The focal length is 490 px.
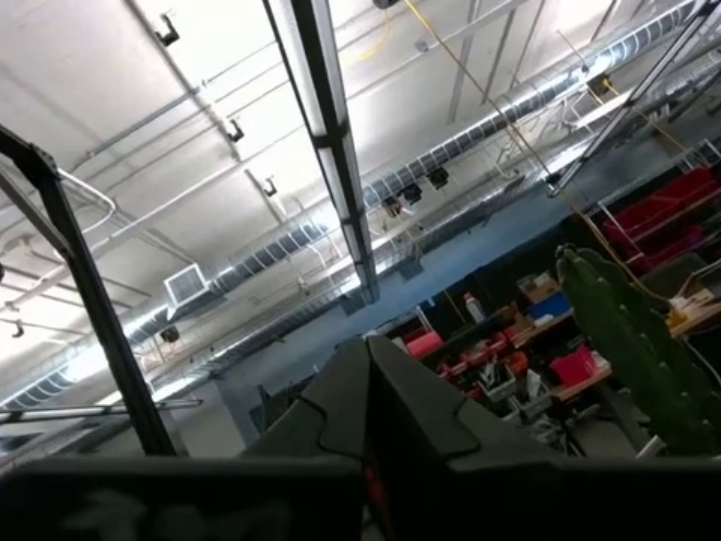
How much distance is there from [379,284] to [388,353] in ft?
16.35

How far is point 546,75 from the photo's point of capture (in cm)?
398.7

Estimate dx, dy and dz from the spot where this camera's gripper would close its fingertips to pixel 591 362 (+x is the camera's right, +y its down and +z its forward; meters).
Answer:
(1.043, 0.403, 2.208)

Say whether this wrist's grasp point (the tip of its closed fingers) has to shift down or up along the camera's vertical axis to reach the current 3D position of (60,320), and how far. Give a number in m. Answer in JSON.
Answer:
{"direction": "down", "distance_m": 0.374}

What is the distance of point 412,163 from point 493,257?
1.48 metres

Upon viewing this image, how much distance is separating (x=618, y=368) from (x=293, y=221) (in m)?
3.49

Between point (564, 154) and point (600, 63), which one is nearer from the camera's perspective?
point (600, 63)

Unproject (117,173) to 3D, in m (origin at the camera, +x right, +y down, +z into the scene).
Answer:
(-1.425, -0.569, 2.733)

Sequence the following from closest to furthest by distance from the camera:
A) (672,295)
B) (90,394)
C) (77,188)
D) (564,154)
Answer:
(77,188) → (672,295) → (90,394) → (564,154)

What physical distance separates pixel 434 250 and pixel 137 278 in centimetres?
286.9

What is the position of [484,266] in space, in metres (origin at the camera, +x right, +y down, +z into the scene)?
(1.169, -0.036, 4.793)

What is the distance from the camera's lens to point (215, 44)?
2365 millimetres

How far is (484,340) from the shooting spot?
231.4 centimetres

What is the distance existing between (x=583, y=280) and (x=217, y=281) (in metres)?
3.57

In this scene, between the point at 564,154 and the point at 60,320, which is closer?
the point at 60,320

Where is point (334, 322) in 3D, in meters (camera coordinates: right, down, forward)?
(-0.286, 0.537, 5.056)

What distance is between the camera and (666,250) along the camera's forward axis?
3.77 metres

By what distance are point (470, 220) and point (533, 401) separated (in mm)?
2975

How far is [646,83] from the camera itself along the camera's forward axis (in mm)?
4360

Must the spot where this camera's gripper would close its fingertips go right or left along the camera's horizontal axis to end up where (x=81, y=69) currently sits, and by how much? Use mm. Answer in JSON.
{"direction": "left", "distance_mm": 1268}

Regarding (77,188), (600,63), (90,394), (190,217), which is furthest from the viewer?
(90,394)

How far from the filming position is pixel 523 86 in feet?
13.10

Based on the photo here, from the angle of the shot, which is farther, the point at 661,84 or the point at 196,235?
the point at 661,84

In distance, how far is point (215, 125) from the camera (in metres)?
2.85

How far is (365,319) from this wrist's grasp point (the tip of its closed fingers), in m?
4.87

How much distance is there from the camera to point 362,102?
333.0 cm

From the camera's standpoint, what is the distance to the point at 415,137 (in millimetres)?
4038
